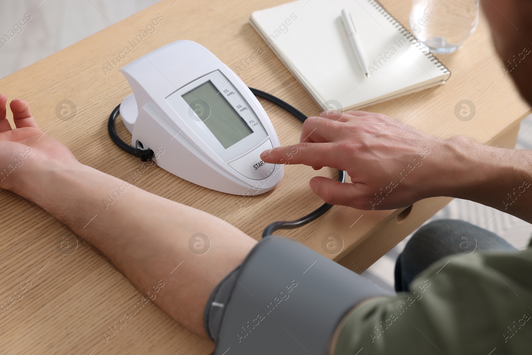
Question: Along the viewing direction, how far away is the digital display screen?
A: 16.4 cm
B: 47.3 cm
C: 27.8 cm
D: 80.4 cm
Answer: B: 47.3 cm

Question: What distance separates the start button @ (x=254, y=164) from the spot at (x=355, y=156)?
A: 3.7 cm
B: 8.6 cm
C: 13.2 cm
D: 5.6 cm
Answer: B: 8.6 cm

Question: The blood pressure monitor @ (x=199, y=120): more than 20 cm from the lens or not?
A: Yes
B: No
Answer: A: Yes

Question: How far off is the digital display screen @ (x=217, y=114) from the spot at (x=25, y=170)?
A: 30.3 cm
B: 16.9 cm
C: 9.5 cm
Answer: B: 16.9 cm

